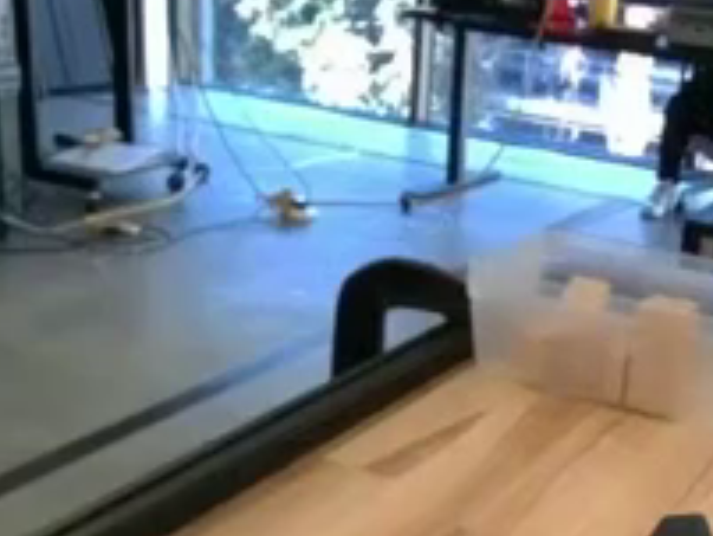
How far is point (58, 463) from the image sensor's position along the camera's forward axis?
256.3 centimetres

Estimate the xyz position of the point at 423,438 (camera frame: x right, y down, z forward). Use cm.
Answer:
(3.5, 8.8, 59.6)

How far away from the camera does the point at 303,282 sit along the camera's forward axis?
3.878 meters

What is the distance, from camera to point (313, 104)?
17.895 feet

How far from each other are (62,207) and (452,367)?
3.935 m

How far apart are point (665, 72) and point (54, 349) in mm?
2761

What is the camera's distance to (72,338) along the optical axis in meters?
3.295

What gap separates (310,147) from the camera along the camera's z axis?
18.052 ft

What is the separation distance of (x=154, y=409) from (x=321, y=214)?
6.514 feet

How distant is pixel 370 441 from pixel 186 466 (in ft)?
0.341

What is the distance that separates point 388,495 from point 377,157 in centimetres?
489.4

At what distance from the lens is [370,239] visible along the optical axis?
4.396 meters

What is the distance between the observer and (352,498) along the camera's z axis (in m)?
0.531

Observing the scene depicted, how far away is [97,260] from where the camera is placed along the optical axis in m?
3.999

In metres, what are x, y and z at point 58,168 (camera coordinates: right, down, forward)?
(-1.056, -0.351, 4.586)

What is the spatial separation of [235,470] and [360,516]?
61 millimetres

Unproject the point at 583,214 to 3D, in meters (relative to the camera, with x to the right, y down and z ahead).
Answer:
(0.914, -0.217, 4.595)

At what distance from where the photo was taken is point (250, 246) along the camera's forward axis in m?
4.269
